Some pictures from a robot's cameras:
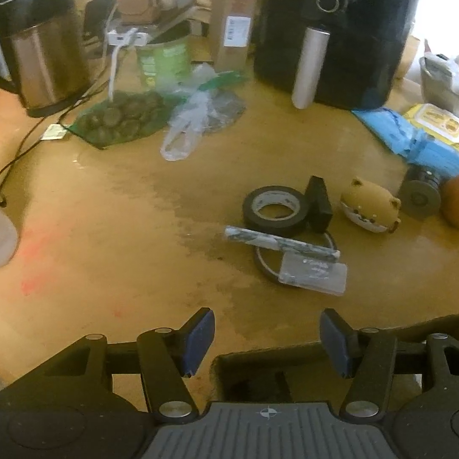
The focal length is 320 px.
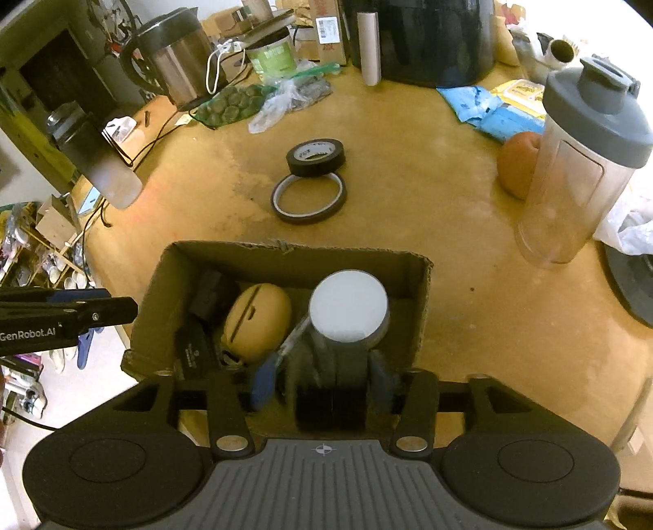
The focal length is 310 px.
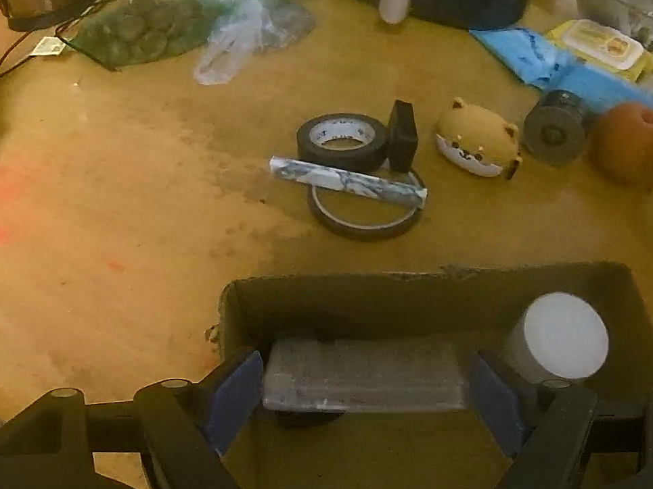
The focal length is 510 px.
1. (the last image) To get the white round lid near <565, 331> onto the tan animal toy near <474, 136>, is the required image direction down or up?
up
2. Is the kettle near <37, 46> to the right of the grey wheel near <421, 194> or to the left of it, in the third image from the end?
left
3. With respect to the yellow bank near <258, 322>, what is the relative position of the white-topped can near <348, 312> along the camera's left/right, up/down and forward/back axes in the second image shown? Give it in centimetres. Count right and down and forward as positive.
(7, -1, -4)
